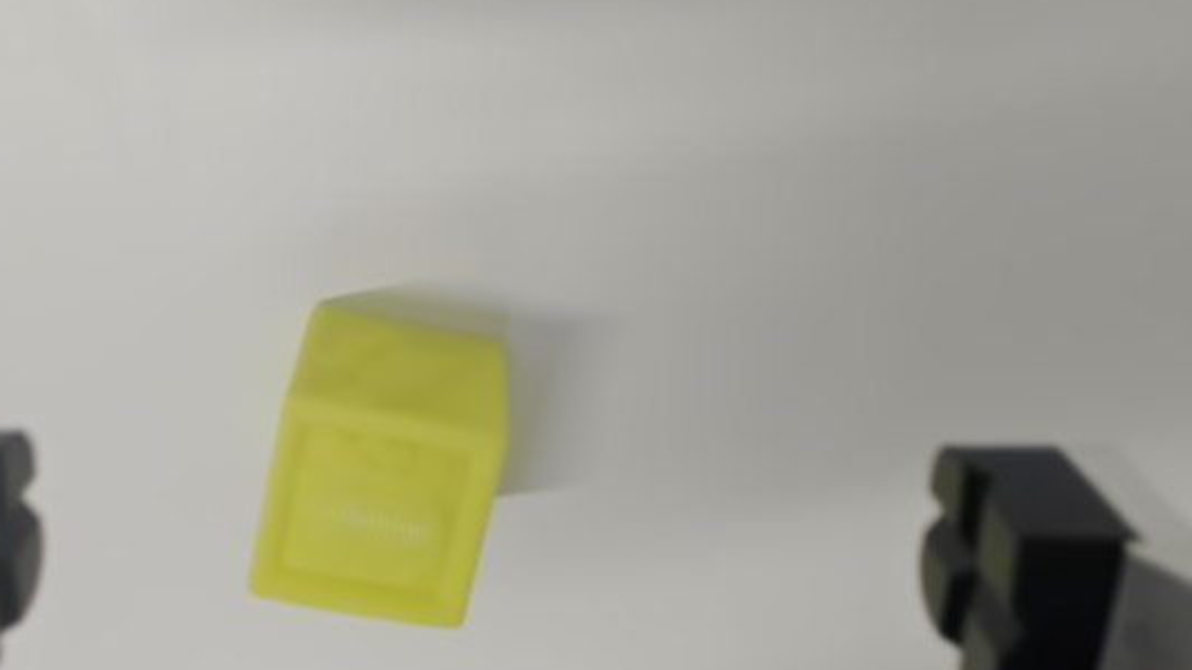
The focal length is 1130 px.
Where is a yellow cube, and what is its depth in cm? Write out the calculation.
Location: (393, 438)
Opposite edges: (356, 612), (416, 323)
Size in pixels = √((416 - 356)² + (612 - 323)²) = 295 px
True size ≈ 7.5 cm
Depth = focal length · true size / size in pixels = 1130 · 7.5 / 295 = 28.7 cm
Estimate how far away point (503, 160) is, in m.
0.305
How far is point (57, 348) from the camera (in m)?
0.319
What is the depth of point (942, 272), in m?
0.316
